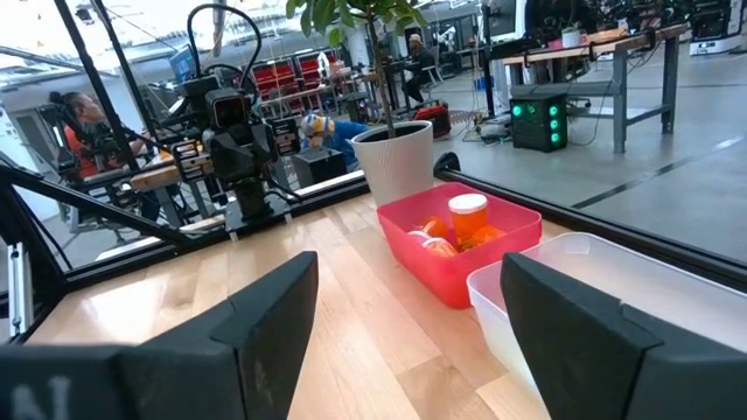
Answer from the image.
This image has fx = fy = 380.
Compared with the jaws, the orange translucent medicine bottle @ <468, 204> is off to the right.
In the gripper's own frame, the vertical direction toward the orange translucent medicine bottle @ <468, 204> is down.
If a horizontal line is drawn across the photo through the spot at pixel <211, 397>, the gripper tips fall above it.
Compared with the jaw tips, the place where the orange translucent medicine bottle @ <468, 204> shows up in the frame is higher.
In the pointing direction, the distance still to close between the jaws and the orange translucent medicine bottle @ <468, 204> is 34 centimeters.
